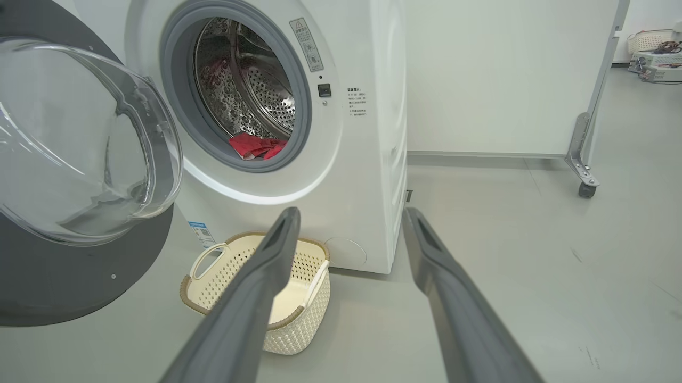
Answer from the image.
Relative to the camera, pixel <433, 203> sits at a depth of 0.965 meters.
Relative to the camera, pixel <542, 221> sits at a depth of 0.816 meters.
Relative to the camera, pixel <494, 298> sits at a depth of 0.616 meters.
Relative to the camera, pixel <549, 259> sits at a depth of 0.690 meters.
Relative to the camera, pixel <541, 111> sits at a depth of 0.914 meters.
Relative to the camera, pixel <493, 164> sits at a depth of 1.151 meters.
